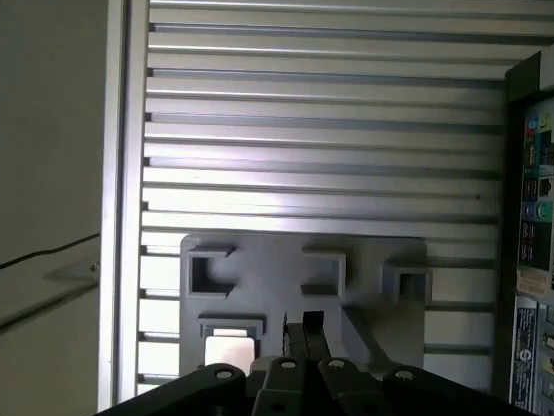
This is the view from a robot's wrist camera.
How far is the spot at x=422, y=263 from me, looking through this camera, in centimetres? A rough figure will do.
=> About 35 centimetres.
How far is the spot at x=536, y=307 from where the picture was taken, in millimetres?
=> About 332 millimetres.
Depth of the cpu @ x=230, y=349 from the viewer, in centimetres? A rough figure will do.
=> About 33 centimetres.
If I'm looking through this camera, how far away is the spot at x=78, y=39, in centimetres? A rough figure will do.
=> About 116 centimetres.
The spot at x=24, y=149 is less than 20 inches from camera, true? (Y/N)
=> N.
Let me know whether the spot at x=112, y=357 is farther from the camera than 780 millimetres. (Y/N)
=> N.
